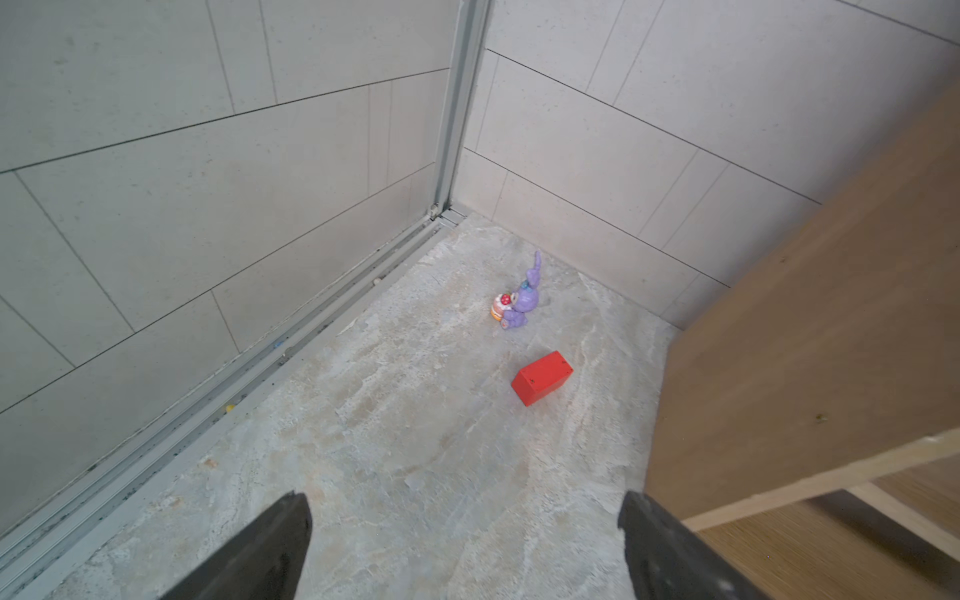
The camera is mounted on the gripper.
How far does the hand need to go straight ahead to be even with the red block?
roughly 21.4 cm
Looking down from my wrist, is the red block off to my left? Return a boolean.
false
